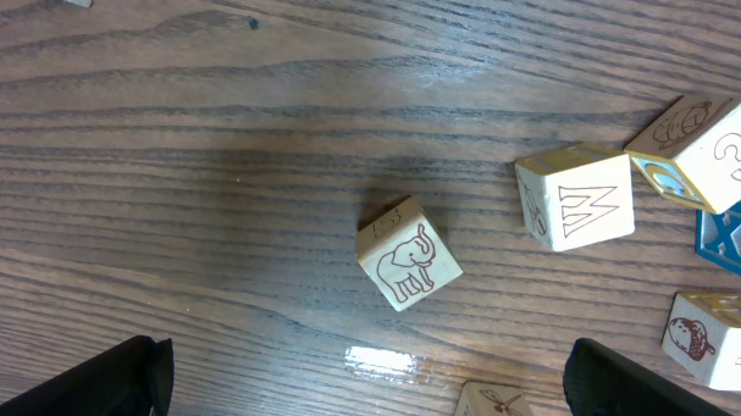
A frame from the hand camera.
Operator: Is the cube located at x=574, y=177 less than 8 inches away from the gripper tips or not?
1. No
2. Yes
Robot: 2. Yes
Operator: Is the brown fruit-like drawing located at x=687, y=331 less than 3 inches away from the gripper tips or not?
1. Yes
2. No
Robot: 2. No
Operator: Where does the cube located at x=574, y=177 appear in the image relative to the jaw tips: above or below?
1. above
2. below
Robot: 1. above
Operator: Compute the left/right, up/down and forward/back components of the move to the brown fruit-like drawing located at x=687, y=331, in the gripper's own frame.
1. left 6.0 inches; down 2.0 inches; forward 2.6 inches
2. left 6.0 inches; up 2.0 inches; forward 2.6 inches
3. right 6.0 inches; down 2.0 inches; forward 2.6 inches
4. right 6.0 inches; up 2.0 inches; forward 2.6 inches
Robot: 3. right 6.0 inches; down 2.0 inches; forward 2.6 inches
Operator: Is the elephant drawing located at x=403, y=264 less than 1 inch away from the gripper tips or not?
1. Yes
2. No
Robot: 2. No
